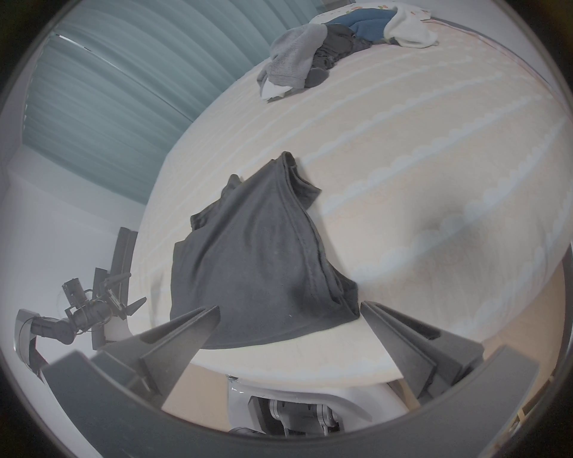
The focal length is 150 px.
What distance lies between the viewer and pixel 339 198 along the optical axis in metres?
0.15

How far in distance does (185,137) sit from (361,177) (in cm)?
123.6

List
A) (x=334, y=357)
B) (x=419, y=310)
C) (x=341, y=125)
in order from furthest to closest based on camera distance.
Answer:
(x=341, y=125), (x=334, y=357), (x=419, y=310)

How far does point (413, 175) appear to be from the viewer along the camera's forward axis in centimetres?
11.7

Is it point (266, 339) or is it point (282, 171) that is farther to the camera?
point (282, 171)

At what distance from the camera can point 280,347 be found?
133mm

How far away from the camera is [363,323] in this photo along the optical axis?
0.347ft

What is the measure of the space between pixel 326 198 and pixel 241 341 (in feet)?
0.61

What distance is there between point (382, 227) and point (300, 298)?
95mm

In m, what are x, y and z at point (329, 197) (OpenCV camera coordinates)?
(0.046, -0.034, 0.159)

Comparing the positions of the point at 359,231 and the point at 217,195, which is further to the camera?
the point at 217,195

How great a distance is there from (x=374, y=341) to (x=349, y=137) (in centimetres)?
21.7

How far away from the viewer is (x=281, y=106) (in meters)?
0.28

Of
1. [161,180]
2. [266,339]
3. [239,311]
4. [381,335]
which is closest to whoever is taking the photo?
[381,335]

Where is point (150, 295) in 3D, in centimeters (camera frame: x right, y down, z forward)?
(-43.6, 21.1, 37.3)

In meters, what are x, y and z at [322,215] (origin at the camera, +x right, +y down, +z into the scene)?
(0.037, -0.014, 0.158)

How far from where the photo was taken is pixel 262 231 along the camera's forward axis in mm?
170

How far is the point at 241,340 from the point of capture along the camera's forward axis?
5.86 inches

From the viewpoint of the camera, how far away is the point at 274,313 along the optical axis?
137 mm

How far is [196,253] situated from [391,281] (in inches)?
9.83

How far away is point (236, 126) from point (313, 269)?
16.98 inches

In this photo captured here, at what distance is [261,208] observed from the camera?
18.0 centimetres

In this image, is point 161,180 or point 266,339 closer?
point 266,339
